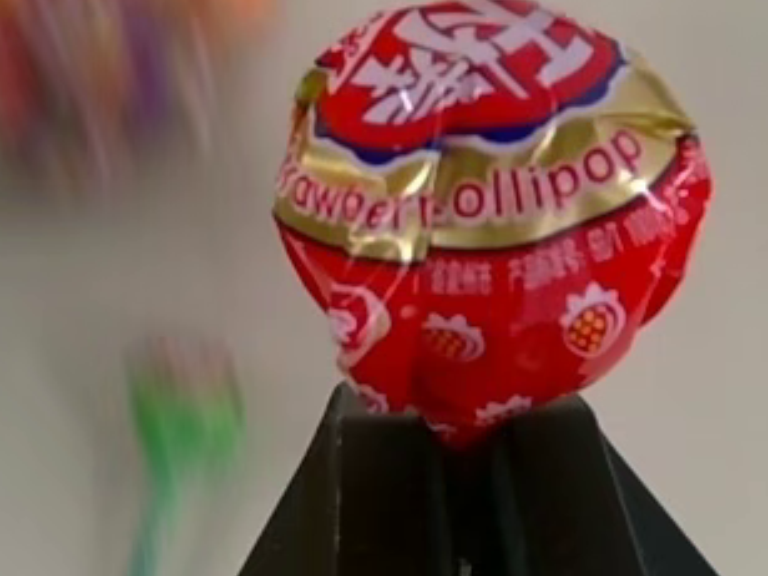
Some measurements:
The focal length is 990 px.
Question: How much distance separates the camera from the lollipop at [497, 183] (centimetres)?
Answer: approximately 7.2cm

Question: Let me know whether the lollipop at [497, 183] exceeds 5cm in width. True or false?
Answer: false

